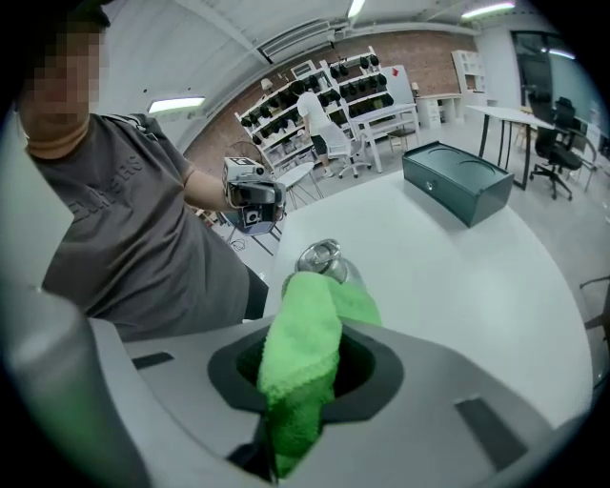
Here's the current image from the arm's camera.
In terms of distance from the camera, does pixel (356, 192) exceed pixel (422, 328)?
Options: No | Yes
Yes
Roughly how much farther back than pixel (345, 170) is pixel (260, 151)?
2 feet
Looking at this photo, would you say pixel (356, 223) is nearer to the camera than pixel (262, 125)?
Options: No | Yes
Yes
What depth would a depth sensor at the camera report for pixel (188, 144)?
Options: 10 feet | 20 feet
10 feet
What is the distance between pixel (422, 328) and pixel (345, 170), measured point to point?
Options: 15 feet | 26 feet | 8 feet | 5 feet
8 feet
